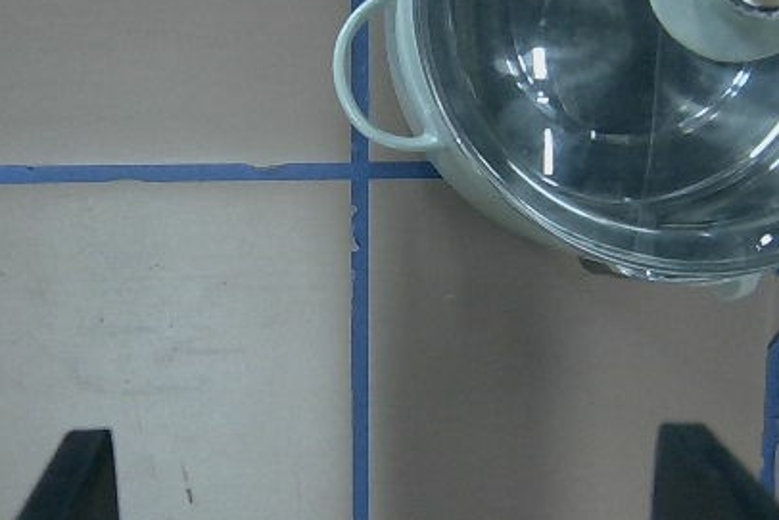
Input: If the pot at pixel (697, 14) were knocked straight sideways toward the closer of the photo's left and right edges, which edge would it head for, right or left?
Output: right
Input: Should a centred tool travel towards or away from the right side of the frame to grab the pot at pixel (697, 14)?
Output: towards
